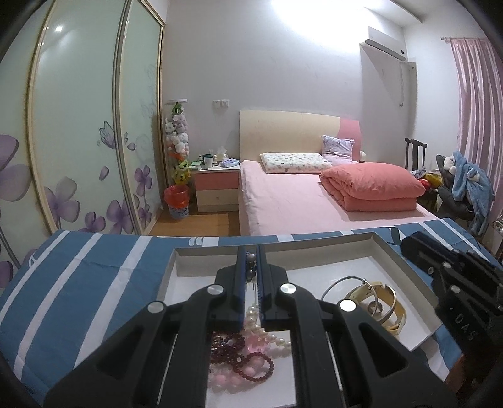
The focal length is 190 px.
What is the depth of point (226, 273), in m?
0.095
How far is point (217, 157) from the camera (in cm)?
194.6
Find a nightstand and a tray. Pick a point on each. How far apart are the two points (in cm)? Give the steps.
Nightstand: pixel (217, 185), depth ~ 185.3 cm
Tray: pixel (313, 264), depth ~ 26.8 cm
Offset across the image ~ 50.5 cm
Depth offset = 185.3 - 26.8 = 158.5 cm
Total distance = sqrt(offset across the image**2 + depth offset**2) = sqrt(50.5**2 + 158.5**2) = 166.4 cm
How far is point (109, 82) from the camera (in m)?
0.849
